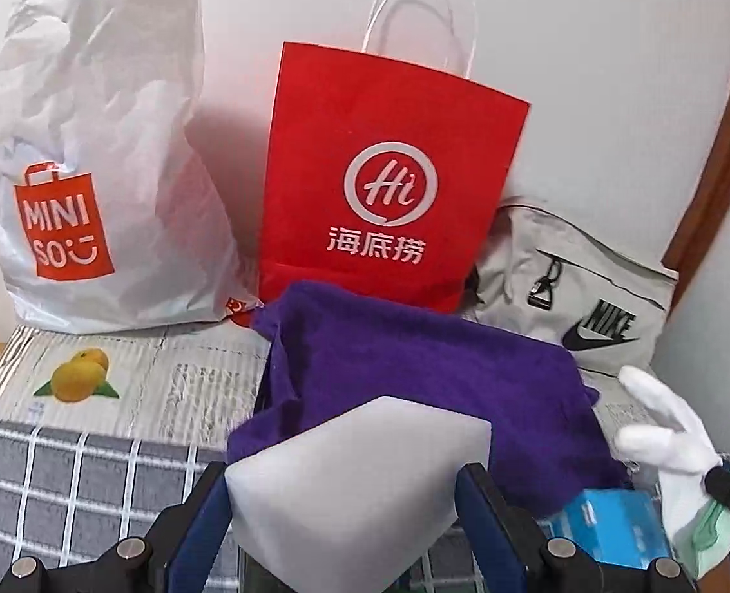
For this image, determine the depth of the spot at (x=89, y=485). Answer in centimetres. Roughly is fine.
20
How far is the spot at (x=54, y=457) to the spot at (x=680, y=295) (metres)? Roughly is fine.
0.95
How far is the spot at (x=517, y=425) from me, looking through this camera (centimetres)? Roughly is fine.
35
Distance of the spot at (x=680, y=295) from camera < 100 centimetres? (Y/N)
Y
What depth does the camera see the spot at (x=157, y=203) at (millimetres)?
255
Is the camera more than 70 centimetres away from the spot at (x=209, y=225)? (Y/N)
N
